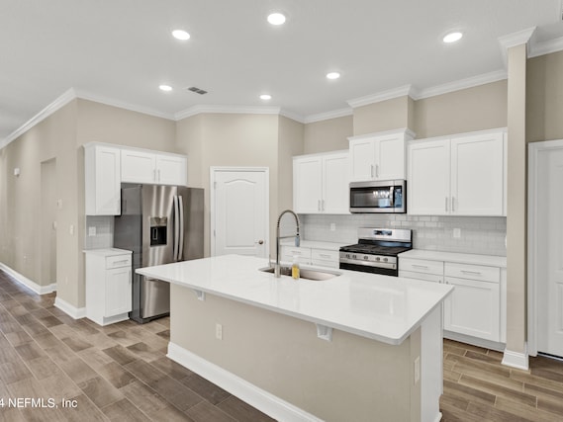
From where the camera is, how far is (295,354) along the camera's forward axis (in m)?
2.17

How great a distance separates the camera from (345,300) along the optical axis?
6.35 feet

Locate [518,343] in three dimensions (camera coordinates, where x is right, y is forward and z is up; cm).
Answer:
(214, 293, -119)

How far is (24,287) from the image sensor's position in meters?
6.00

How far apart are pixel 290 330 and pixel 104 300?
289 centimetres

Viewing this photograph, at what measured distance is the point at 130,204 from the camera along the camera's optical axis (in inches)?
168

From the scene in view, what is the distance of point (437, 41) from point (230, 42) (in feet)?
6.26

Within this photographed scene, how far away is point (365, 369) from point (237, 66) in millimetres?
3152

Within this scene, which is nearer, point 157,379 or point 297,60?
point 157,379

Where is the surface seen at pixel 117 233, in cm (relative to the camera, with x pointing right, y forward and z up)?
(-226, 456, -31)

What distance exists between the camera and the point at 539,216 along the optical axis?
3.10 metres

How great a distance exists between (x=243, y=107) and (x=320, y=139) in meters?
1.34

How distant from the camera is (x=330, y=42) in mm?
3034

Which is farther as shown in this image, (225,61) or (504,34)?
(225,61)

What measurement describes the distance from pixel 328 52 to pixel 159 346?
344 cm

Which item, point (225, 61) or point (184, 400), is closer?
point (184, 400)

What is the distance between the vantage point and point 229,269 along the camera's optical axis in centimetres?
290

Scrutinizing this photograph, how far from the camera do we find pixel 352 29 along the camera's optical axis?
281 centimetres

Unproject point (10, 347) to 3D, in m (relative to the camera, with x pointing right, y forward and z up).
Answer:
(-2.79, 3.41, -1.40)

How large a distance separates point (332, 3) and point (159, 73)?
2180 mm

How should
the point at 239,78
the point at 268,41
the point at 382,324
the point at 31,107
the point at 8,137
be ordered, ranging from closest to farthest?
1. the point at 382,324
2. the point at 268,41
3. the point at 239,78
4. the point at 31,107
5. the point at 8,137

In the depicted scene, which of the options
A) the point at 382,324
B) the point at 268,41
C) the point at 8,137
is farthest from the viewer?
the point at 8,137

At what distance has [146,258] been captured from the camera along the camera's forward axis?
4136 mm
